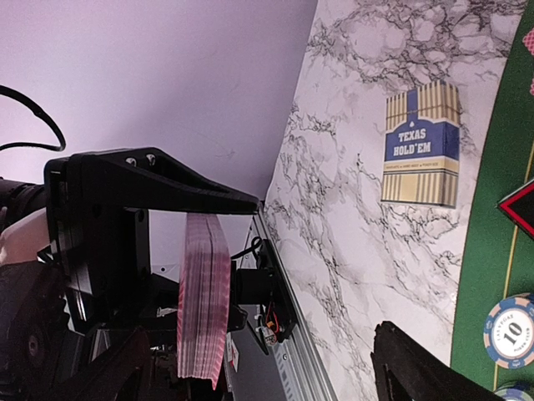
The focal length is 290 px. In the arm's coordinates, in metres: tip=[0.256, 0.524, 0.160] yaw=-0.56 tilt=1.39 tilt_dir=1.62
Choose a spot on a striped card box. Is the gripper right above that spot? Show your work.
Striped card box: pixel (423, 114)
Where the gripper would land: (263, 344)
Offset right in the image: about 0.013 m
Offset up in the image: about 0.139 m
Image right, in the arm's axes = (cos(yaw), sin(yaw)) = (cos(-0.56), sin(-0.56)) = (0.847, -0.531)
Image up, in the arm's axes = (-sin(yaw), cos(yaw)) = (0.531, 0.847)
Move = offset right * image right + offset up * image up = 0.013 * (0.847, -0.531) + 0.139 * (0.531, 0.847) = (0.085, 0.111) m
Goal = tip + move = (0.256, 0.524) + (0.085, 0.111) = (0.341, 0.635) m
Distance to move = sqrt(0.085^2 + 0.111^2) = 0.140 m
Lined up (within 0.02 m)? 0.140 >= 0.02, so no
